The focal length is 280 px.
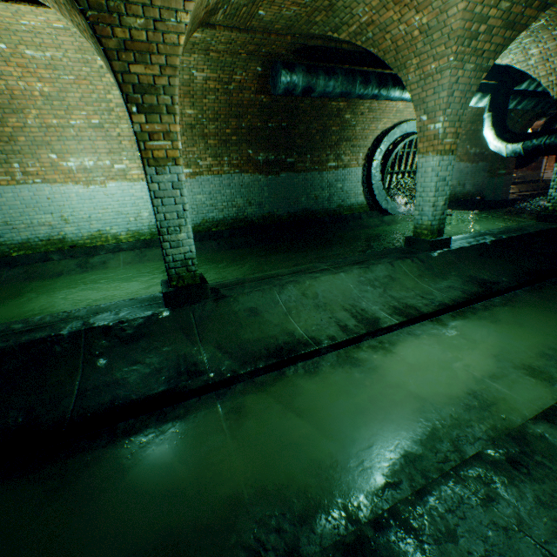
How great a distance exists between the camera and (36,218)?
6.96m

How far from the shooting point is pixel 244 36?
544 centimetres

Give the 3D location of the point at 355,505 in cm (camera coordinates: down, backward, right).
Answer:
(146, -179, 50)

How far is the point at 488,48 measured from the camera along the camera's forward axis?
4.48m

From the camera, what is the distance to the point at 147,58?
2965 millimetres

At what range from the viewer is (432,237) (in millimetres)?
5707

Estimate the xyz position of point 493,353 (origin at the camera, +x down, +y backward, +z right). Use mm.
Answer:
(857, -3172, 2443)

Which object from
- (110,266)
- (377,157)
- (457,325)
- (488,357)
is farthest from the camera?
(377,157)

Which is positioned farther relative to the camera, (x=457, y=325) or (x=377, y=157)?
(x=377, y=157)

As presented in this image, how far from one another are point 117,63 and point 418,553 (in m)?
4.60

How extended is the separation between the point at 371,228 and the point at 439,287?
6.04m

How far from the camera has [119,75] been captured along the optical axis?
2939 mm

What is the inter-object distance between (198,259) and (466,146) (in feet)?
40.9

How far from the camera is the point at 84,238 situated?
24.6ft

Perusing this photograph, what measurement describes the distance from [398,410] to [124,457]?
233 centimetres

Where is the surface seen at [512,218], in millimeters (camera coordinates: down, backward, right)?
(-2523, -11617, 9748)

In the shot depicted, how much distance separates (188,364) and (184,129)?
6.85m

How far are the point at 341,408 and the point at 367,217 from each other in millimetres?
9620

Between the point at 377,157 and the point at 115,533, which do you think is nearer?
the point at 115,533

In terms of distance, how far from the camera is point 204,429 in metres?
2.44

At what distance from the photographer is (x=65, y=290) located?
6.38m

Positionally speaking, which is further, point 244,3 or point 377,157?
point 377,157

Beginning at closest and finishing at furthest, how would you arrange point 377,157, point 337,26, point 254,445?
1. point 254,445
2. point 337,26
3. point 377,157
